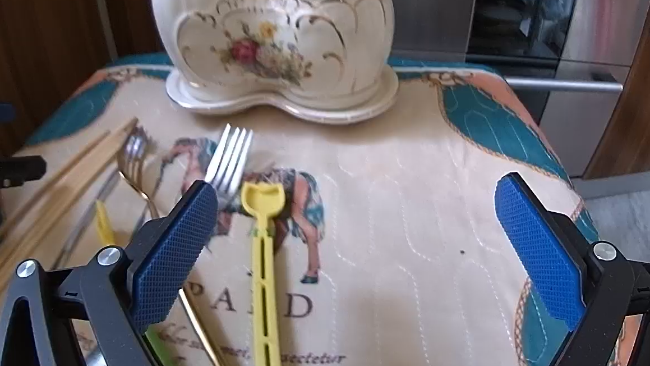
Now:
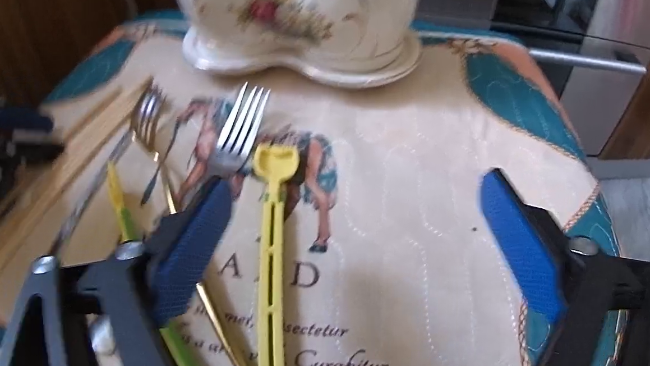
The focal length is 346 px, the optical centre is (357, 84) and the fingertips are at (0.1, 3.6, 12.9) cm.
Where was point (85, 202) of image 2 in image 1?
[75, 239]
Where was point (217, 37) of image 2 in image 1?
[201, 77]
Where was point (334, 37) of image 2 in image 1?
[314, 75]
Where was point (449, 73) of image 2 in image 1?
[427, 106]
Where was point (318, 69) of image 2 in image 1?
[300, 107]
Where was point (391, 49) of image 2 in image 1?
[370, 85]
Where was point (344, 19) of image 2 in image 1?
[323, 58]
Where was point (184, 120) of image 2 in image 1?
[170, 160]
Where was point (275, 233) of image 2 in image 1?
[266, 266]
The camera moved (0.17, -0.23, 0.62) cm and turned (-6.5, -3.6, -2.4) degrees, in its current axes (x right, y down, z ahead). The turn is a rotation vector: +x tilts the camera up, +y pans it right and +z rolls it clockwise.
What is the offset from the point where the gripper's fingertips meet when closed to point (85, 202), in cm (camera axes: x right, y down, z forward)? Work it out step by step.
In image 1: (75, 239)
Lens distortion: too large to triangulate
Estimated depth ≈ 15.0 cm
Right of the camera ≈ -16.3 cm
Down from the camera ≈ 7.0 cm
From the fingertips = (right, down, depth) - fingertips = (-16.3, 7.0, 15.0) - (0.1, 3.6, 12.9) = (-16.4, 3.4, 2.1) cm
Is that point where the fingertips would close? no
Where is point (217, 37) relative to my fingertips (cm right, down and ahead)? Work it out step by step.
In image 1: (201, 77)
Lens distortion: small
With the camera's turn undone = (201, 77) rotated by (6.5, 3.6, 2.4) degrees = (226, 32)
Disparity in x = 226 - 217 = 9 px, too small to triangulate
Estimated depth ≈ 22.0 cm
Right of the camera ≈ -9.5 cm
Down from the camera ≈ -3.2 cm
From the fingertips = (right, down, depth) - fingertips = (-9.5, -3.2, 22.0) - (0.1, 3.6, 12.9) = (-9.6, -6.8, 9.1) cm
Is that point where the fingertips would close? no
